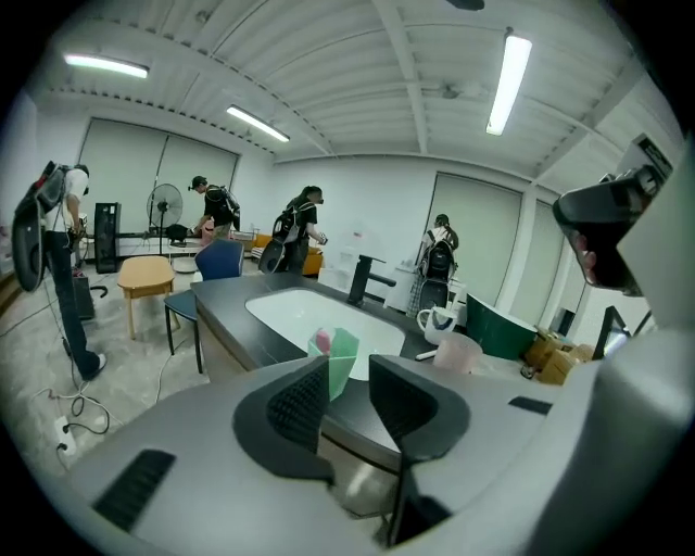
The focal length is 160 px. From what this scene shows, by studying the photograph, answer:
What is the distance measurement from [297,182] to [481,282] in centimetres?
441.5

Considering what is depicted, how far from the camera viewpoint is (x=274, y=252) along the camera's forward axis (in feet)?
5.758

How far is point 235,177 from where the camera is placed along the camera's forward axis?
307.9 centimetres

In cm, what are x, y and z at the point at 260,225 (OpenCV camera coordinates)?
(-238.3, -144.6, 405.5)

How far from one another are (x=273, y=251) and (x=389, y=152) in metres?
2.587

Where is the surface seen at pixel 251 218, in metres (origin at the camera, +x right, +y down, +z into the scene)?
(-2.510, -1.556, 3.797)

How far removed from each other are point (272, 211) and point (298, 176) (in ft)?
3.749

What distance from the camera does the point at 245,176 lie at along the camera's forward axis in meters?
3.294

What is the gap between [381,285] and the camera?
2.949m

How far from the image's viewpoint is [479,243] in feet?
7.578

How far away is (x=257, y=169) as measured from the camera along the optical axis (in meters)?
3.458

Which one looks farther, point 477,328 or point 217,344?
point 477,328

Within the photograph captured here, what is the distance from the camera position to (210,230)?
277.0 centimetres

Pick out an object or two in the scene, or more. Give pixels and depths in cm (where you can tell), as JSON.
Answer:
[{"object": "white sink", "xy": [316, 318], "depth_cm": 50.8}, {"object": "pink toothbrush", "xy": [320, 344]}, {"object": "green cup", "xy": [339, 359]}, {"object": "black faucet", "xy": [364, 279], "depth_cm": 58.4}]

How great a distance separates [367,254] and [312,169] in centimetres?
240.5

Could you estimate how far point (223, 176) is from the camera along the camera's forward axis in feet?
9.589

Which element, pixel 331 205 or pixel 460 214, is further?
pixel 331 205

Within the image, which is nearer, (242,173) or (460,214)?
(460,214)
